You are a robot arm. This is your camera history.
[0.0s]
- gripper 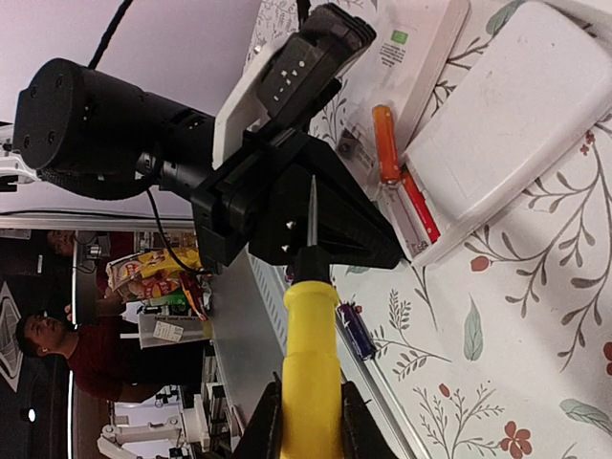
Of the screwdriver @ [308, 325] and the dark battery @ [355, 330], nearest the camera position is the screwdriver.
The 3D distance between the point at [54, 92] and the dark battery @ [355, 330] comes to 23 cm.
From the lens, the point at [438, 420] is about 15 cm away.
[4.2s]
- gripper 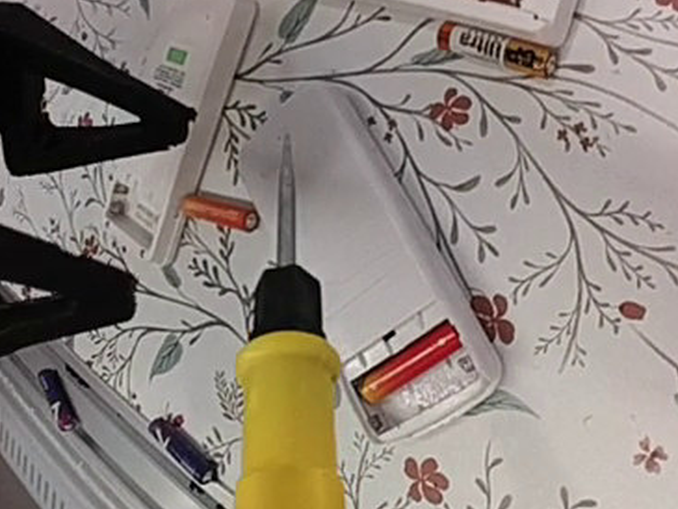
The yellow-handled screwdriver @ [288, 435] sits 9 cm from the camera.
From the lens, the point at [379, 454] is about 23 cm away.
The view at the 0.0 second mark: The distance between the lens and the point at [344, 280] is 24 cm.
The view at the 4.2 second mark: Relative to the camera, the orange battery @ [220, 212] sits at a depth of 27 cm.
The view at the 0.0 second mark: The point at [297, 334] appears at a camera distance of 9 cm.
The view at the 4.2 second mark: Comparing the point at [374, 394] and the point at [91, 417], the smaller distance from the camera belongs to the point at [374, 394].
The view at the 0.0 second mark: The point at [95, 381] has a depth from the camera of 108 cm.
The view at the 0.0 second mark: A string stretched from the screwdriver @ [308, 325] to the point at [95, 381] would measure 148 cm.
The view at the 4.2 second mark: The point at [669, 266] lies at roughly 17 cm from the camera.
